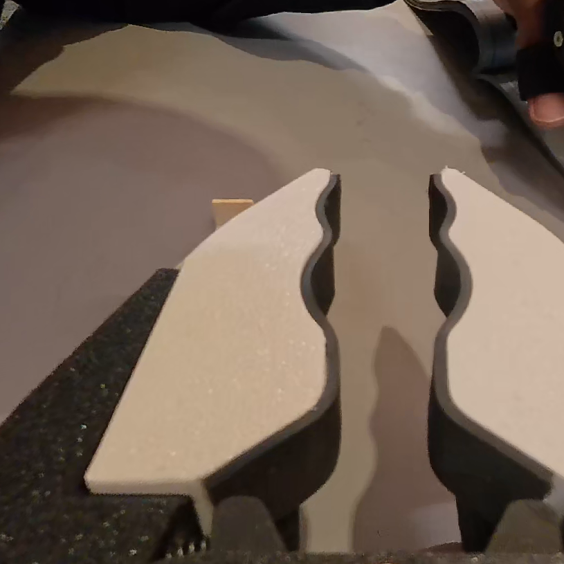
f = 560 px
Between the spot at (411, 7) and the spot at (238, 373), the nearer to the camera turns out to be the spot at (238, 373).
Between the spot at (315, 250) and the spot at (52, 449), the distance is 4.8 centimeters.
For the spot at (508, 83) versus the spot at (52, 449), closer to the camera is the spot at (52, 449).
The distance from the camera to the spot at (421, 65) is 33.3 centimeters.
Looking at the spot at (158, 246) and the spot at (315, 250), the camera sits closer to the spot at (315, 250).
In the real scene, the spot at (508, 83) and the spot at (421, 65) are separated by 6.2 centimeters, point to point.
